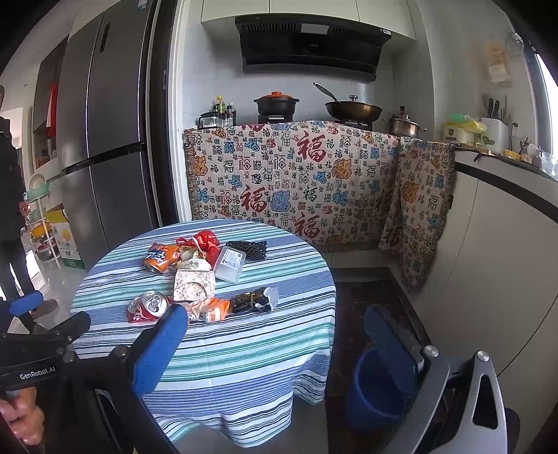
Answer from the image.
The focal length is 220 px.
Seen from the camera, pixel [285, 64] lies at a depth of 104.3 cm.
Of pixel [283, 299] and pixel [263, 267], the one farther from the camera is pixel [263, 267].
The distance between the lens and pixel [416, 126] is 76.4 cm.
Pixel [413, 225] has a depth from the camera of 74.5 cm.
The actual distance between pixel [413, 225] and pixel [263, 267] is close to 65.1 cm.
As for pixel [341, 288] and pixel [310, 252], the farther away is pixel [341, 288].
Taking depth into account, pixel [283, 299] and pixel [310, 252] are 20.1 cm apart.
